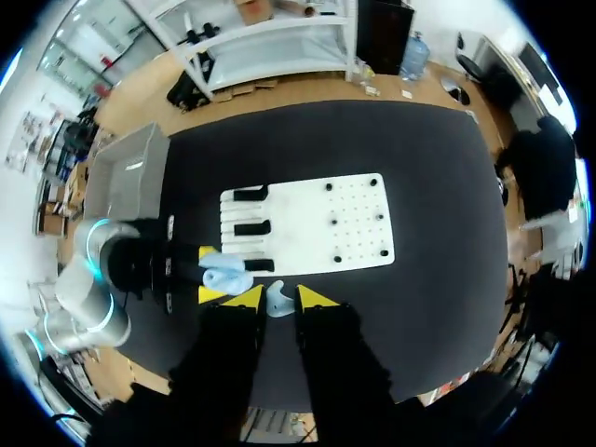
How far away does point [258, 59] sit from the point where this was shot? 119.0 cm
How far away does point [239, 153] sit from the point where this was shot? 37.4 cm
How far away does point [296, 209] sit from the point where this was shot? 33.2 cm
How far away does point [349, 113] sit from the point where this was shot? 35.3 cm
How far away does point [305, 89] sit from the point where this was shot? 122.5 cm
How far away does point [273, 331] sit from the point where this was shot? 30.5 cm
